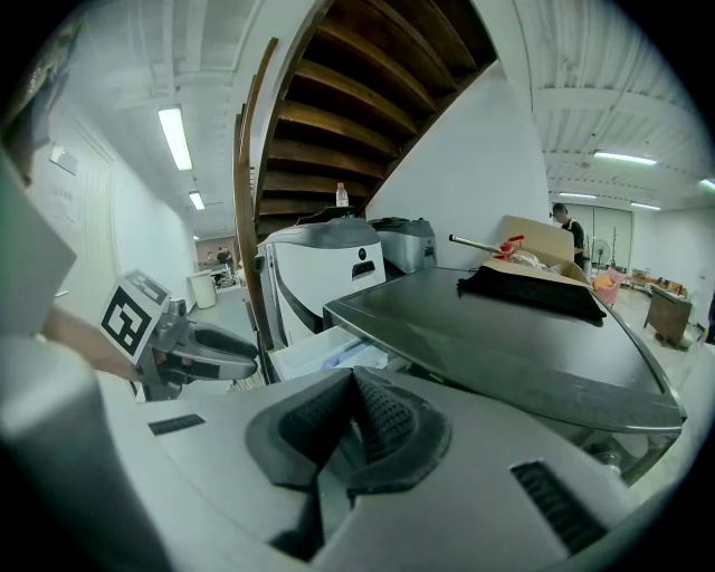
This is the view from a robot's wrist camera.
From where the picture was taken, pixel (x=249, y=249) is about 131 cm away.
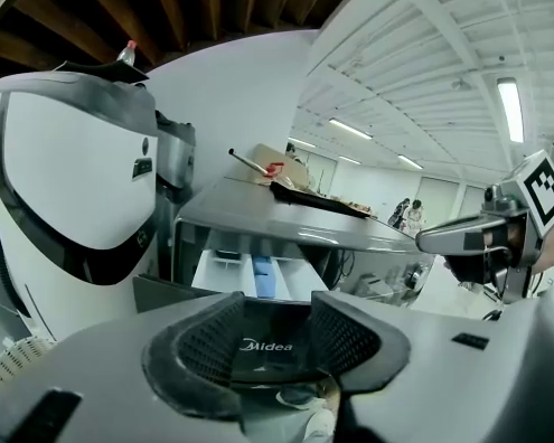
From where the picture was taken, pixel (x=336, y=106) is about 281 cm away.
